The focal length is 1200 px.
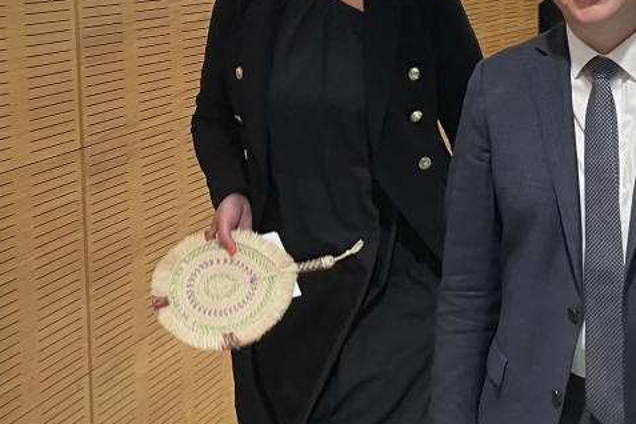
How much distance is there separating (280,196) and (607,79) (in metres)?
0.99

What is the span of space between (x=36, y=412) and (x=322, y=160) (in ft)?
3.80

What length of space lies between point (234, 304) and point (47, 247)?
917 mm

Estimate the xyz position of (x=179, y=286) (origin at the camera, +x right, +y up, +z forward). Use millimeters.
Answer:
(-277, -149, 2463)

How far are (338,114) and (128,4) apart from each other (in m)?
1.26

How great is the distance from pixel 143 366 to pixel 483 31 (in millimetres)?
3656

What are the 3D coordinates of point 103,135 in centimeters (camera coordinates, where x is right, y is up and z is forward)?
(-59, 21, 343)

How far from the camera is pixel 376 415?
262 cm

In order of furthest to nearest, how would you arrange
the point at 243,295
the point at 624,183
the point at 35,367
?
1. the point at 35,367
2. the point at 243,295
3. the point at 624,183

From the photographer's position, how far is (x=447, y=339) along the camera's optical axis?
187 cm

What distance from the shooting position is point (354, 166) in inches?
98.9

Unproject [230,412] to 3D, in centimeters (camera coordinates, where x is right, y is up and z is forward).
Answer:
(-31, -72, 436)

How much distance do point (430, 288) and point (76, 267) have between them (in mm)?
1135

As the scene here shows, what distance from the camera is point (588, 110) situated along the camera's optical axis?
1722mm

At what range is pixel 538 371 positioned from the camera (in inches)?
68.5

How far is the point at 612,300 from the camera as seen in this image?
1679 mm

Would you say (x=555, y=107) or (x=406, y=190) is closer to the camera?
(x=555, y=107)

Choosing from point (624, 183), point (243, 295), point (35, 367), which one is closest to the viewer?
point (624, 183)

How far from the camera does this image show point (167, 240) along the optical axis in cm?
385

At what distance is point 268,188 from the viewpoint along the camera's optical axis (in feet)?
8.47

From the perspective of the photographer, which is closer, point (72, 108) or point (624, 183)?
point (624, 183)

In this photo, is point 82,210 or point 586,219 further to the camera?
point 82,210

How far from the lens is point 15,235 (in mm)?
3022
